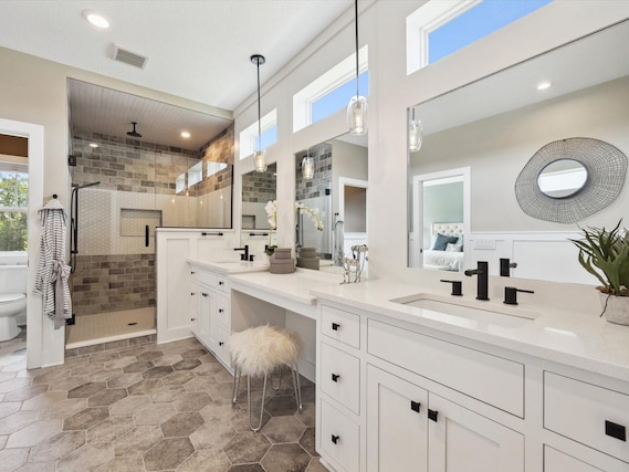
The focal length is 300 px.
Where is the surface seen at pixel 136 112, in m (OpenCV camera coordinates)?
(-2.27, -1.57, 3.73)

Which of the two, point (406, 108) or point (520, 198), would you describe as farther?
point (406, 108)

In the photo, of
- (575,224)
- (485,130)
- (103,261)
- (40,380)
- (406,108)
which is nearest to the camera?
(575,224)

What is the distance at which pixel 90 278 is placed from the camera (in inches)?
170

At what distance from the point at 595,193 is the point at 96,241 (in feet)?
17.7

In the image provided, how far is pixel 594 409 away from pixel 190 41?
10.6 ft

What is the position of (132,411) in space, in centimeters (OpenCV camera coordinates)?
(-127, 122, 203)

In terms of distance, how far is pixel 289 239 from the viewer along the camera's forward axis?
9.48ft

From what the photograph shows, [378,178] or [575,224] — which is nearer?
[575,224]

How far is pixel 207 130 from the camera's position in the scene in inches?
170

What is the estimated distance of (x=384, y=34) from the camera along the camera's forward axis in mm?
1935

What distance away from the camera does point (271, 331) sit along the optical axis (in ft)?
6.82

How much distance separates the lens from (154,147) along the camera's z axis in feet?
16.0

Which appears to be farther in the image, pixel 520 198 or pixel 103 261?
pixel 103 261

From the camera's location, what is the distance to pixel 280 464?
158cm

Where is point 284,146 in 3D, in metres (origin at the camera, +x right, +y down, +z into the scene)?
(-0.29, -0.87, 2.87)

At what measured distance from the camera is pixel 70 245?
334cm

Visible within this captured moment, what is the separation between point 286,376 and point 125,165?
163 inches

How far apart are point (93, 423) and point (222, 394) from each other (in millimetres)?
817

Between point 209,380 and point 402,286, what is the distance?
1831 millimetres

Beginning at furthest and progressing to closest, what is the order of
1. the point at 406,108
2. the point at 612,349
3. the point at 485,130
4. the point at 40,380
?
the point at 40,380, the point at 406,108, the point at 485,130, the point at 612,349

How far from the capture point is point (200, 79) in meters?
3.12

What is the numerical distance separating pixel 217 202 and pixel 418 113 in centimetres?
320
